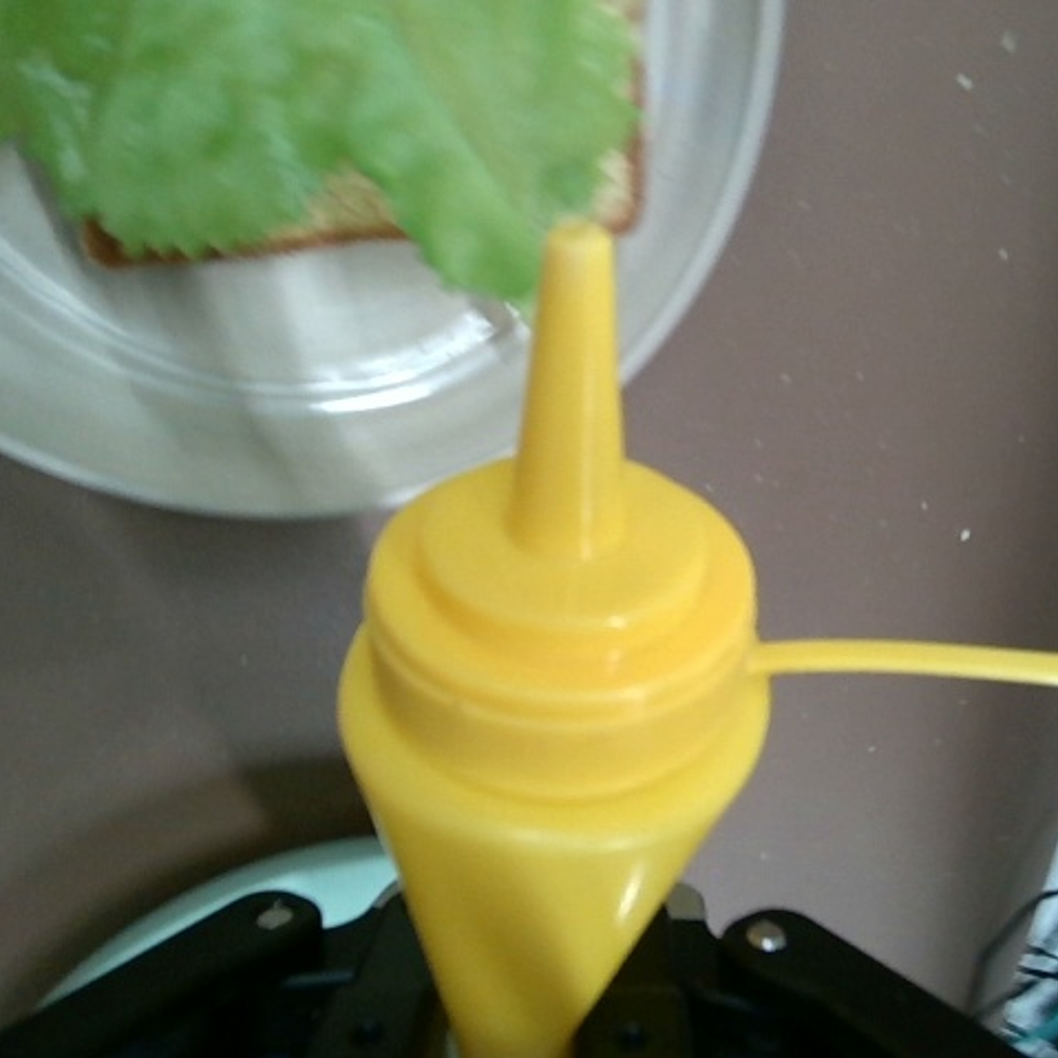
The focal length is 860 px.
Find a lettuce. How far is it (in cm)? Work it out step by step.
Pixel: (184, 122)
Edge pixels: (23, 150), (619, 150)
Size in the image = 619 - 23 = 596 px
True size: about 11.3 cm
Depth = focal length * true size / size in the image = 860 * 11.3 / 596 = 16.3 cm
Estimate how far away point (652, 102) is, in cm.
20.2
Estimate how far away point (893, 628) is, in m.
0.376
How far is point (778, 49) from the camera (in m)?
0.227
